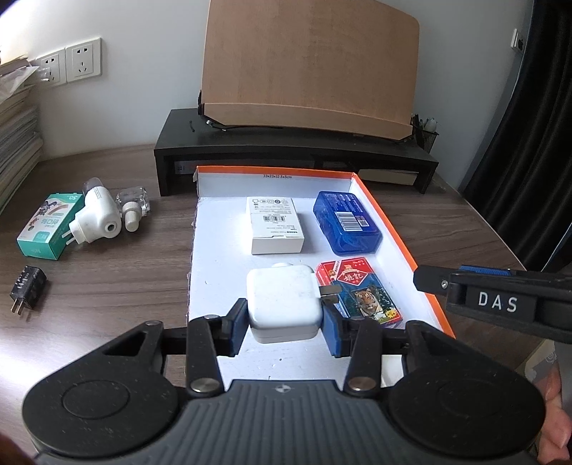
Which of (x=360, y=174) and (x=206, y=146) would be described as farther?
(x=360, y=174)

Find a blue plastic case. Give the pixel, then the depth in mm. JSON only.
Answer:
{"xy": [346, 222], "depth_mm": 315}

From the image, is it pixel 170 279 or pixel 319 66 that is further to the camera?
pixel 319 66

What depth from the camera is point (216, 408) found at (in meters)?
0.05

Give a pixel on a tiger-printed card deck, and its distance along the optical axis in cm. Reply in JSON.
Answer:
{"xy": [361, 293], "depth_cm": 25.8}

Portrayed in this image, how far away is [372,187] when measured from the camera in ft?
1.53

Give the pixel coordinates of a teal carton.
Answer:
[47, 225]

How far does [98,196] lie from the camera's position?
0.855ft

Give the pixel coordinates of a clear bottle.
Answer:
(133, 207)

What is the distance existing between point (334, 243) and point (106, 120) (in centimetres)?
51.6

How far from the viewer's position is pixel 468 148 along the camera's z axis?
0.71m

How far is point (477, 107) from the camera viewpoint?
1.962ft

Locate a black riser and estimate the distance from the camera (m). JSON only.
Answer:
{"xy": [286, 150], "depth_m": 0.364}

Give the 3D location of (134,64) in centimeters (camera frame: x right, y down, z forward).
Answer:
(-29.0, -34.8, 36.9)

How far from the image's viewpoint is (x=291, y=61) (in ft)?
1.15

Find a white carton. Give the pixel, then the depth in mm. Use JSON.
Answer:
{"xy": [275, 225], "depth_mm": 303}

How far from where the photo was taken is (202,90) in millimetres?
339

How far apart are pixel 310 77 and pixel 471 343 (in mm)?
448

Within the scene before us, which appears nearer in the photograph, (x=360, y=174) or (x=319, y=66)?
(x=319, y=66)

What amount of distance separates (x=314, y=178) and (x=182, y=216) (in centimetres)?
19.3

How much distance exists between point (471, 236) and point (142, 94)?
0.70 metres

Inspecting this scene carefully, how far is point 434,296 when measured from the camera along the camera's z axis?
229mm

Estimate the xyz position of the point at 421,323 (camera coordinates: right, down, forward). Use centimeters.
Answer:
(5.4, 3.1, 9.3)
